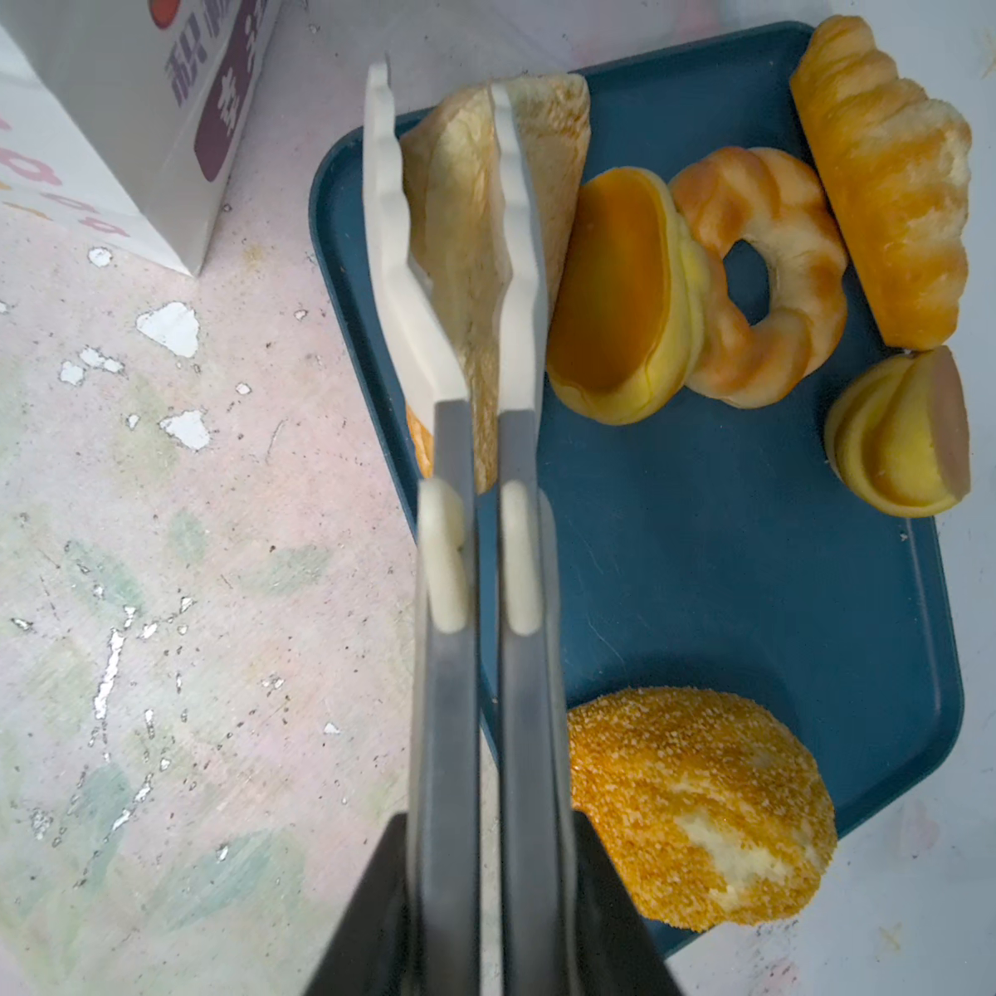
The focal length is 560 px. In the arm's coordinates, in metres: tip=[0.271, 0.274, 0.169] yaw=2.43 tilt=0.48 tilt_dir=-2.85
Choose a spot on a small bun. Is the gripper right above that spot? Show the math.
Small bun: pixel (904, 432)
Where the gripper would land: (378, 623)
Gap right in the image: about 0.211 m
Gap up in the image: about 0.075 m
Image right, in the arm's axes = (cos(yaw), sin(yaw)) = (cos(2.43), sin(2.43)) = (-0.757, 0.653)
Image up, in the arm's axes = (-sin(yaw), cos(yaw)) = (-0.653, -0.757)
Move = gap right * image right + gap up * image up = 0.211 * (-0.757, 0.653) + 0.075 * (-0.653, -0.757) = (-0.209, 0.081) m
Goal = tip + move = (0.271, 0.274) + (-0.209, 0.081) = (0.062, 0.355) m
Distance to move = sqrt((-0.209)^2 + 0.081^2) = 0.224 m
Lined up (within 0.02 m)? 0.224 >= 0.02, so no
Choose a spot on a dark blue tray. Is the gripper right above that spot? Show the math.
Dark blue tray: pixel (705, 561)
Where the gripper would land: (378, 623)
Gap right in the image: about 0.160 m
Gap up in the image: about 0.019 m
Image right, in the arm's axes = (cos(yaw), sin(yaw)) = (cos(2.43), sin(2.43)) = (-0.757, 0.653)
Image up, in the arm's axes = (-sin(yaw), cos(yaw)) = (-0.653, -0.757)
Move = gap right * image right + gap up * image up = 0.160 * (-0.757, 0.653) + 0.019 * (-0.653, -0.757) = (-0.134, 0.090) m
Goal = tip + move = (0.271, 0.274) + (-0.134, 0.090) = (0.137, 0.364) m
Distance to move = sqrt((-0.134)^2 + 0.090^2) = 0.161 m
Lined up (within 0.02 m)? 0.161 >= 0.02, so no
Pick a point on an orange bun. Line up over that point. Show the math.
Orange bun: pixel (619, 293)
Where the gripper would land: (378, 623)
Gap right in the image: about 0.077 m
Gap up in the image: about 0.117 m
Image right, in the arm's axes = (cos(yaw), sin(yaw)) = (cos(2.43), sin(2.43)) = (-0.757, 0.653)
Image up, in the arm's axes = (-sin(yaw), cos(yaw)) = (-0.653, -0.757)
Move = gap right * image right + gap up * image up = 0.077 * (-0.757, 0.653) + 0.117 * (-0.653, -0.757) = (-0.135, -0.038) m
Goal = tip + move = (0.271, 0.274) + (-0.135, -0.038) = (0.136, 0.236) m
Distance to move = sqrt((-0.135)^2 + (-0.038)^2) = 0.140 m
Already lined up (within 0.02 m)? 0.140 >= 0.02, so no
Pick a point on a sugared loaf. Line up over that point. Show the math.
Sugared loaf: pixel (696, 802)
Where the gripper would land: (378, 623)
Gap right in the image: about 0.121 m
Gap up in the image: about -0.065 m
Image right, in the arm's axes = (cos(yaw), sin(yaw)) = (cos(2.43), sin(2.43)) = (-0.757, 0.653)
Image up, in the arm's axes = (-sin(yaw), cos(yaw)) = (-0.653, -0.757)
Move = gap right * image right + gap up * image up = 0.121 * (-0.757, 0.653) + (-0.065) * (-0.653, -0.757) = (-0.049, 0.128) m
Goal = tip + move = (0.271, 0.274) + (-0.049, 0.128) = (0.222, 0.402) m
Distance to move = sqrt((-0.049)^2 + 0.128^2) = 0.137 m
Already lined up (within 0.02 m)? 0.137 >= 0.02, so no
